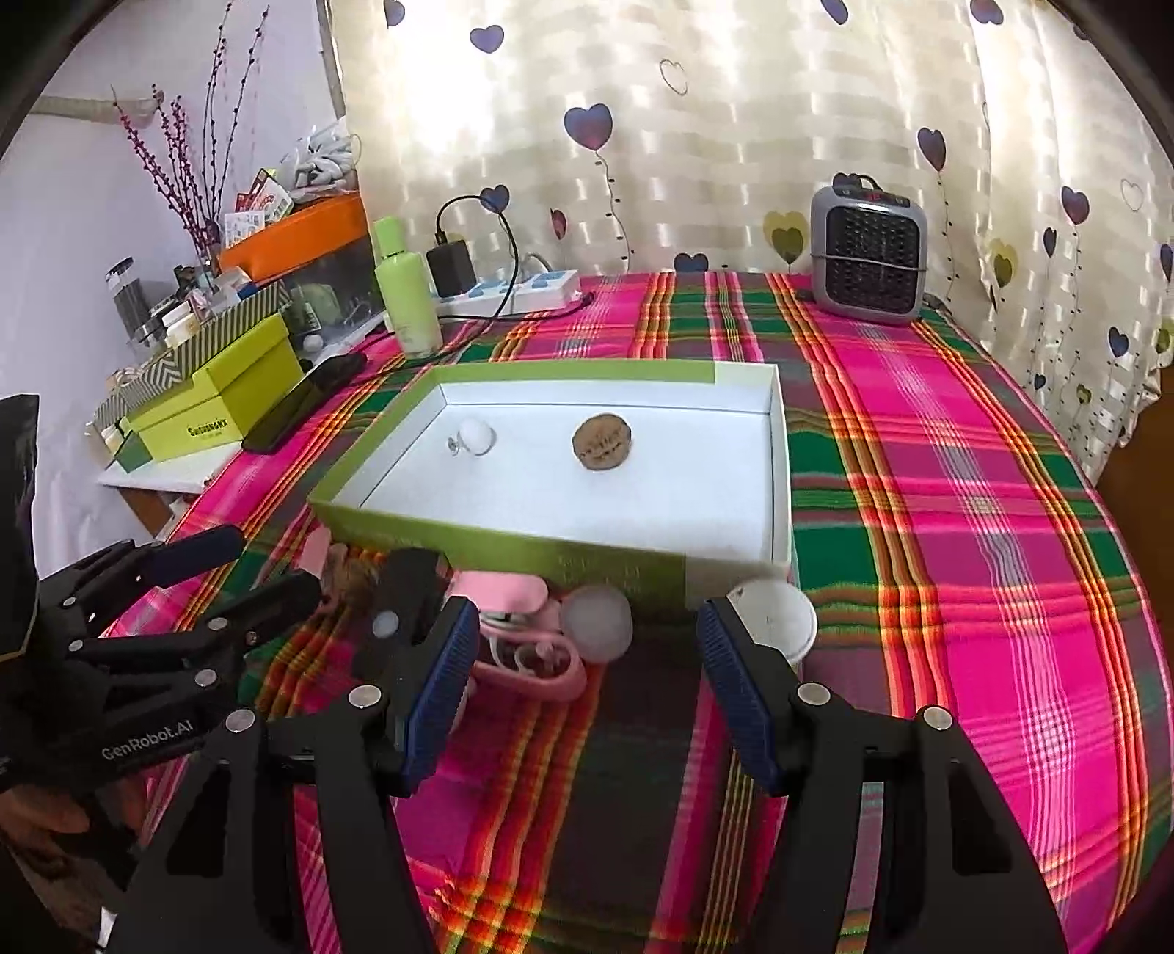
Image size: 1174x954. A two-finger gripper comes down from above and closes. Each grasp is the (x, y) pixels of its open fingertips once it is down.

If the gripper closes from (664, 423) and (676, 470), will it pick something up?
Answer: No

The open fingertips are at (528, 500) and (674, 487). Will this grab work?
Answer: No

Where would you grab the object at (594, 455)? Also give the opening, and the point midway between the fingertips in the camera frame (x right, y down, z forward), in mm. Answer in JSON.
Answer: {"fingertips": [[539, 459], [673, 452]], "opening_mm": 75, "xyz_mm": [12, -21, 249]}

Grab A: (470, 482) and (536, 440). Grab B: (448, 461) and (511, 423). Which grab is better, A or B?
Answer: B

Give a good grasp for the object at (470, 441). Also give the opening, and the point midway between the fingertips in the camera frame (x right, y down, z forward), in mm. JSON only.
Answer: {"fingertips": [[453, 458], [503, 424]], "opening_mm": 42, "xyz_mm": [-68, -34, 286]}

